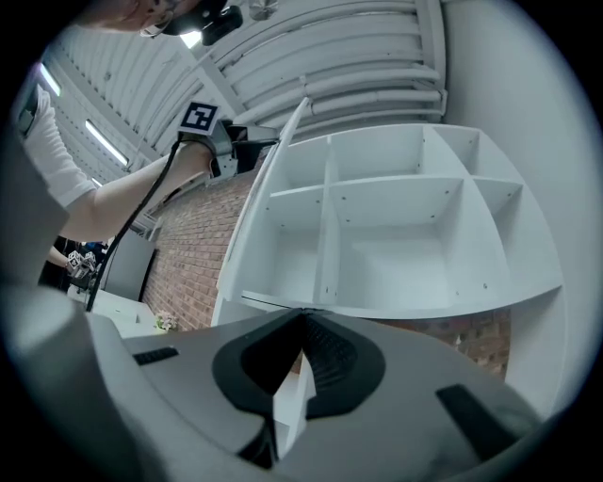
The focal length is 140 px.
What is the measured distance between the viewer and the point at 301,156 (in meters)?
0.62

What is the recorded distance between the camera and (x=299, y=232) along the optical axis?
0.63m

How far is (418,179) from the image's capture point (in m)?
0.29

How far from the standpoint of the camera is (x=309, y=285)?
1.700ft

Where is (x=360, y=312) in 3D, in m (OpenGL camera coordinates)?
(0.103, -0.131, -0.227)

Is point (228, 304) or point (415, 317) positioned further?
point (228, 304)

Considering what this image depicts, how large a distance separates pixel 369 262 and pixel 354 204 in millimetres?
214

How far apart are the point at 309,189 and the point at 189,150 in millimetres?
312

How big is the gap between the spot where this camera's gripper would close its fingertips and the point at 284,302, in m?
0.18

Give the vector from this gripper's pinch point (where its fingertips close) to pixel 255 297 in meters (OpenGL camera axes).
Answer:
(-0.101, -0.083, -0.200)

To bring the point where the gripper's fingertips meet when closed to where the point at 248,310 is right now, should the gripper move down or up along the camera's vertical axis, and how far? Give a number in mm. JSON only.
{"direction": "down", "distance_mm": 193}

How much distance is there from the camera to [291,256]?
1.966 ft

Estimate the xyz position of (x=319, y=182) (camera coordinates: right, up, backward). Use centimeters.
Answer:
(9.4, 30.6, -73.3)

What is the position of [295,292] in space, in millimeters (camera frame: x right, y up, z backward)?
(-28, -207, -526)

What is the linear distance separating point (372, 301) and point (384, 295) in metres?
0.05

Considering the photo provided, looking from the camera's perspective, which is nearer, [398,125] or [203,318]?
[398,125]

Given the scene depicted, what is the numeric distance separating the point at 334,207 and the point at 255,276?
0.37 metres

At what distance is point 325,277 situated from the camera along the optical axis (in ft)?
1.00

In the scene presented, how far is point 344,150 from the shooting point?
1.839 ft

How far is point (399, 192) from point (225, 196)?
1382mm

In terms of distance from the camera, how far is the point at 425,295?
1.190ft

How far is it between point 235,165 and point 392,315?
1.302ft

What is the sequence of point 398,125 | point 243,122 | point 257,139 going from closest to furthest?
point 257,139, point 398,125, point 243,122

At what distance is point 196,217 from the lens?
131.8 cm

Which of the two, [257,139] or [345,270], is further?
[345,270]

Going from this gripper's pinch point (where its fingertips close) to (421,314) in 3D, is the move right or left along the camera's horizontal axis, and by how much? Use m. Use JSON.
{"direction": "right", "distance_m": 0.214}

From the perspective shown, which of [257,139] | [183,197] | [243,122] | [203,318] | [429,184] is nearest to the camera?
[257,139]
